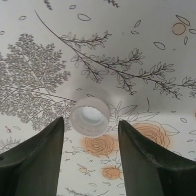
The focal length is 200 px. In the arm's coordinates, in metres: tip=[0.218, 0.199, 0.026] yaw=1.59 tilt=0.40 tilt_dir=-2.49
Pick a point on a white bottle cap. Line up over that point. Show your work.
White bottle cap: pixel (89, 117)
Going straight down, the gripper lands at: (93, 117)
Gap right in the image ≈ -0.002 m
Gap up in the image ≈ -0.001 m
Image right, in the arm's axes = (cos(yaw), sin(yaw)) = (cos(1.59), sin(1.59)) = (-0.019, 1.000)
Image up, in the arm's axes = (-sin(yaw), cos(yaw)) = (-1.000, -0.019)
Move = gap right * image right + gap up * image up = -0.002 * (-0.019, 1.000) + (-0.001) * (-1.000, -0.019) = (0.001, -0.002) m
New position = tip + move = (0.218, 0.199) + (0.001, -0.002) = (0.219, 0.197) m
Length of the move = sqrt(0.001^2 + (-0.002)^2) = 0.002 m
Lined up already (within 0.02 m)? 0.002 < 0.02, so yes
